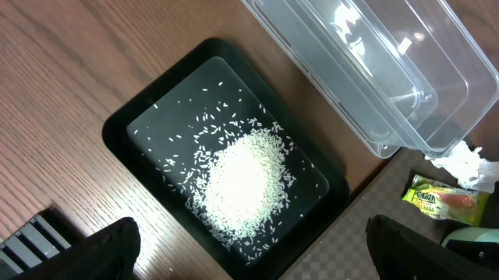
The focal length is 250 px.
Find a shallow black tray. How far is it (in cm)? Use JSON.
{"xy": [158, 113], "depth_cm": 32.6}
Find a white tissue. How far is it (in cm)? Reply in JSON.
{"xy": [475, 172], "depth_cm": 38.4}
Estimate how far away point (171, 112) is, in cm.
32.8
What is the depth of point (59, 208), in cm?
30.9
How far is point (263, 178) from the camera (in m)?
0.345
